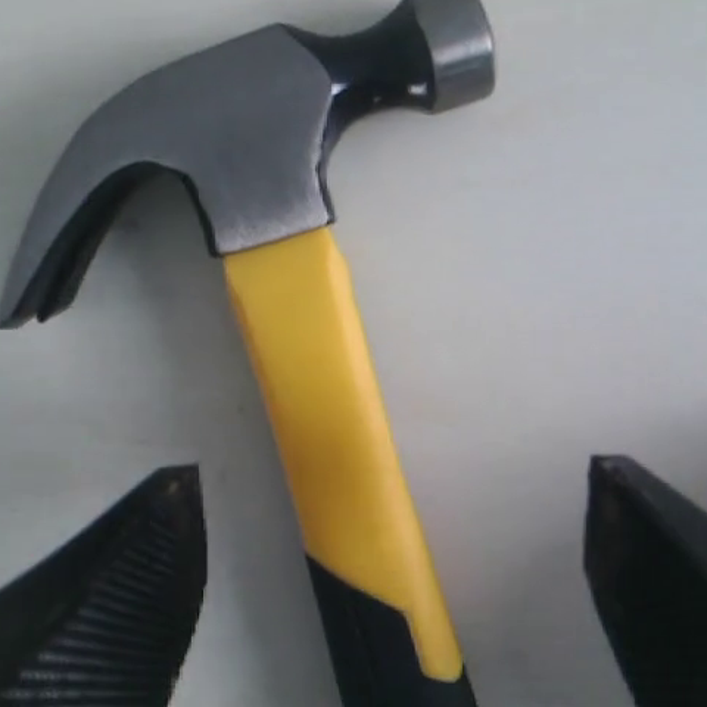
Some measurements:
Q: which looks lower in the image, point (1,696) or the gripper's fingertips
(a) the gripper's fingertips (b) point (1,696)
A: b
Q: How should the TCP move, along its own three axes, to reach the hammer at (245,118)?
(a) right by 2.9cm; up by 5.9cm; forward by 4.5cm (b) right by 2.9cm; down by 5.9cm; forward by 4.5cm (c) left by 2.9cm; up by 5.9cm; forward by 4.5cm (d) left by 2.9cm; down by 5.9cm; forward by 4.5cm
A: c
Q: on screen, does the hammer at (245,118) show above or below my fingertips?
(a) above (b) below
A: a
